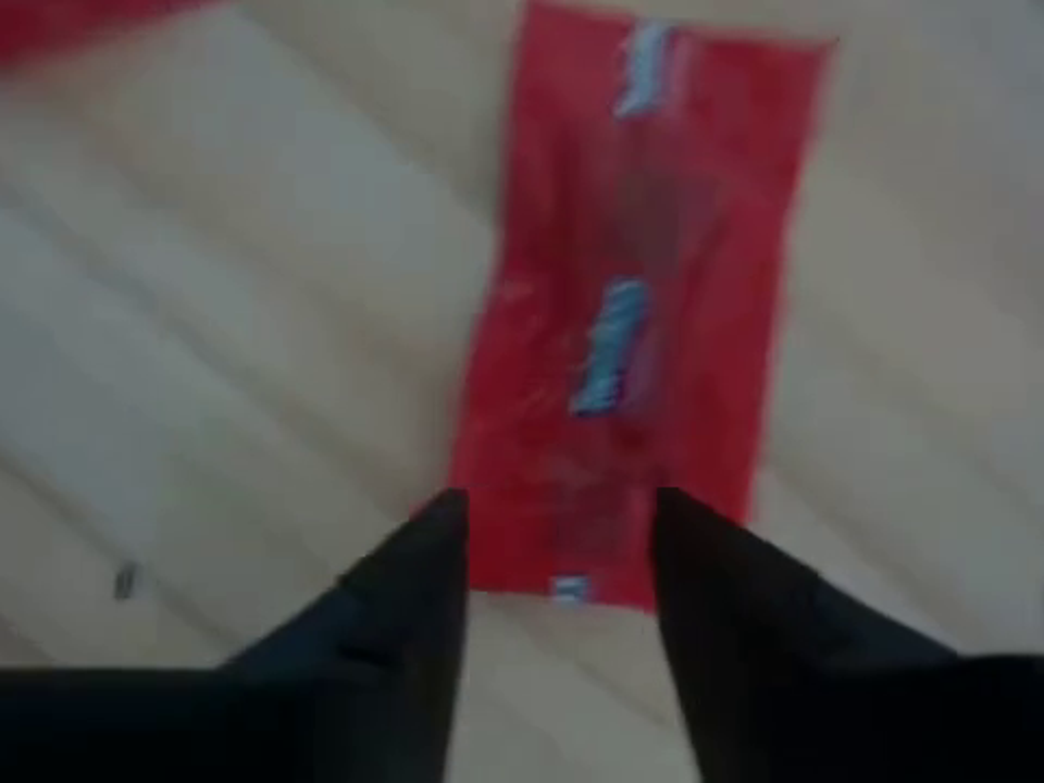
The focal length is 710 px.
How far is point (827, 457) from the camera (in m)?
0.15
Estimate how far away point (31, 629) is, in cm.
13.4
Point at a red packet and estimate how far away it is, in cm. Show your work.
Pixel: (612, 405)
Endpoints: (490, 290), (770, 335)
Size in the image = √((770 - 490)² + (335 - 290)²) = 284 px
Physical size ≈ 5.5 cm
Distance = focal length · physical size / size in the image = 710 · 5.5 / 284 = 13.8 cm
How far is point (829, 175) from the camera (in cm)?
14.5
